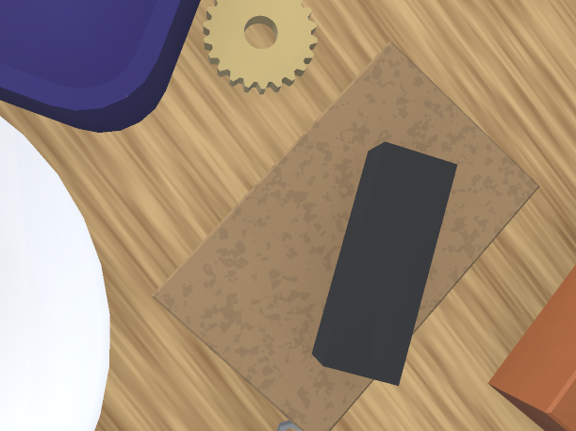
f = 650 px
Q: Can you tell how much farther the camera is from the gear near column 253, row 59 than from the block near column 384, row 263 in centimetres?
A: 4.6
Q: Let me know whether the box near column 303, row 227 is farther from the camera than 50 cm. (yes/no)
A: no
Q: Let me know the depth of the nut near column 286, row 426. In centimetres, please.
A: 24.4
